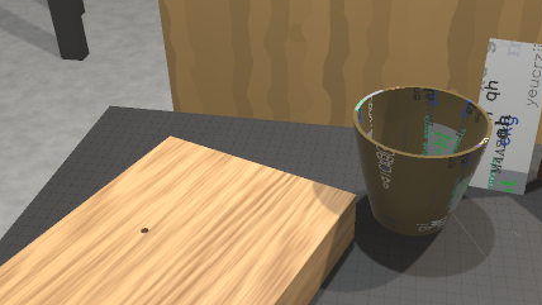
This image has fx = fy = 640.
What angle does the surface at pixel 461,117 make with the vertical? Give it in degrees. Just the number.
10
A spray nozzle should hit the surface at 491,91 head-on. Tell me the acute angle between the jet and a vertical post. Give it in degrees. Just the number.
71
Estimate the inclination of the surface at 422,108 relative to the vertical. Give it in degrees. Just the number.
10
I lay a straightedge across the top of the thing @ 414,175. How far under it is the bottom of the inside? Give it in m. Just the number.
0.072
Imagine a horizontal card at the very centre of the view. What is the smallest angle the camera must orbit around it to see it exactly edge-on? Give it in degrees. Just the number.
34
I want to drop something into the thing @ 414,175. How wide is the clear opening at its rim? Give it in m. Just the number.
0.087
